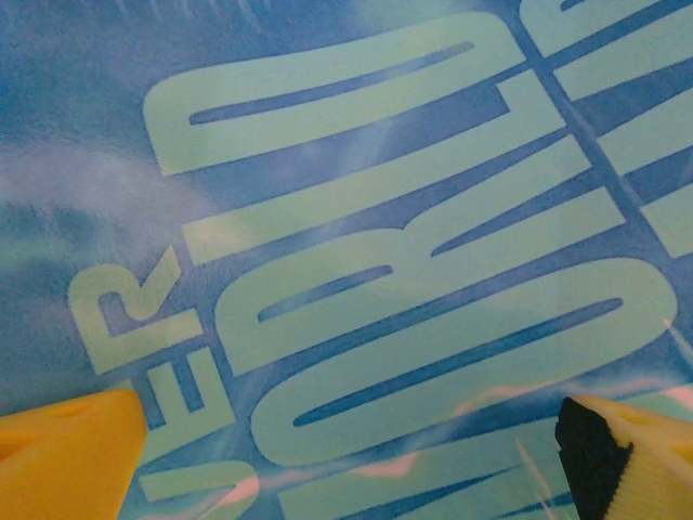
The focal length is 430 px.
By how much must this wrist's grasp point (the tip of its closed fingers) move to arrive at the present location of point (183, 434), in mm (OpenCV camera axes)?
(-37, 5, 4)

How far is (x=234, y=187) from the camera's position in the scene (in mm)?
102

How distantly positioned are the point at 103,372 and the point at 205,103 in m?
0.07

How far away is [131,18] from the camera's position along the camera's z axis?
9.6 cm

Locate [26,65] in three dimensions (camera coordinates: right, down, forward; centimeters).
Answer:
(-6.4, -4.0, 8.6)

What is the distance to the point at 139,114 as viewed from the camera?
97 millimetres

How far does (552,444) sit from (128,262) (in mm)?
108

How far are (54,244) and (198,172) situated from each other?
3.4cm

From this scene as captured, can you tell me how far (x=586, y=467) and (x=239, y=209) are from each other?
0.09 meters

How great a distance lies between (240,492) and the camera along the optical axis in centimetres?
9.9

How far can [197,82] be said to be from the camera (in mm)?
101

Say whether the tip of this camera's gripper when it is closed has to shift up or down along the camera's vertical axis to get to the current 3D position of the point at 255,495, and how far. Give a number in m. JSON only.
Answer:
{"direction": "down", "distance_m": 0.020}

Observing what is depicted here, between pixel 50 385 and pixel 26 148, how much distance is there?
1.92 inches

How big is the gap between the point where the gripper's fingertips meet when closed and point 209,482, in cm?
3.6

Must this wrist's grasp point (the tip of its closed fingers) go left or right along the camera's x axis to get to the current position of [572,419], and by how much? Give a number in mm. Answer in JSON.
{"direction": "right", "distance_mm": 47}

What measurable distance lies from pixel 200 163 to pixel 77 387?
0.183 feet

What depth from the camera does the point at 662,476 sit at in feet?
0.21

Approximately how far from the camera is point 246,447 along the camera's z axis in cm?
9.9

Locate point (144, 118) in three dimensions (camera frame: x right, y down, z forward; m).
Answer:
(-0.045, -0.033, 0.097)

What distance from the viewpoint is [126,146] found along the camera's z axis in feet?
0.32

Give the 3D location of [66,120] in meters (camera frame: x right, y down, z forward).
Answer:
(-0.059, -0.030, 0.090)

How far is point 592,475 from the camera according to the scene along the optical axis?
3.16 inches
